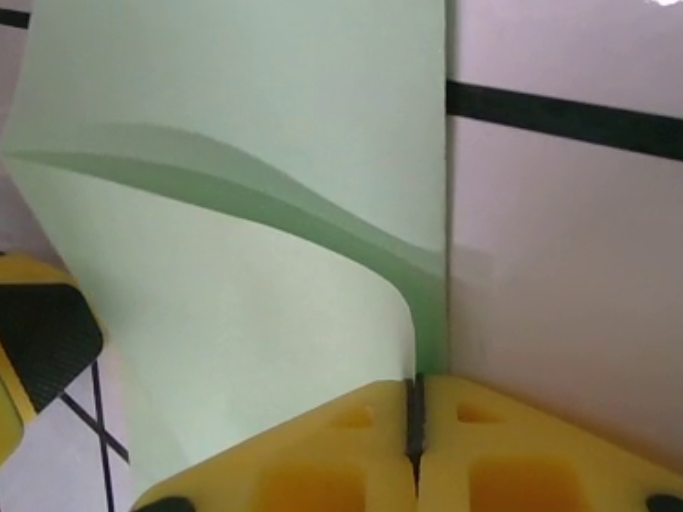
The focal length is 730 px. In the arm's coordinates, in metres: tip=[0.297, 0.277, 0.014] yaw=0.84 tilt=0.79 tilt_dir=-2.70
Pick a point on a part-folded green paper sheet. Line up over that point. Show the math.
Part-folded green paper sheet: pixel (224, 149)
Going straight down, the gripper lands at: (433, 410)
Gap right in the image ≈ -0.041 m
Gap up in the image ≈ 0.031 m
Image right, in the arm's axes = (cos(yaw), sin(yaw)) = (cos(0.84), sin(0.84)) = (0.667, 0.745)
Image up, in the arm's axes = (-sin(yaw), cos(yaw)) = (-0.745, 0.667)
Move = gap right × image right + gap up × image up = -0.041 × (0.667, 0.745) + 0.031 × (-0.745, 0.667) = (-0.050, -0.010) m
New position = tip + move = (0.297, 0.277) + (-0.050, -0.010) = (0.247, 0.267) m
Length of the move = √((-0.050)² + (-0.010)²) = 0.051 m
Lined up to begin with (within 0.02 m)? 0.051 ≥ 0.02, so no
